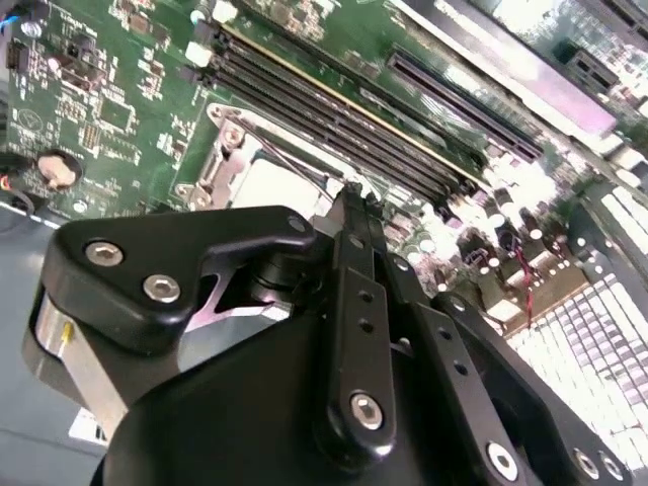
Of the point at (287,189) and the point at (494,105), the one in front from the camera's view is the point at (494,105).
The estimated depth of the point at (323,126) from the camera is eight inches.
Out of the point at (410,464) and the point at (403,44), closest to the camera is the point at (410,464).
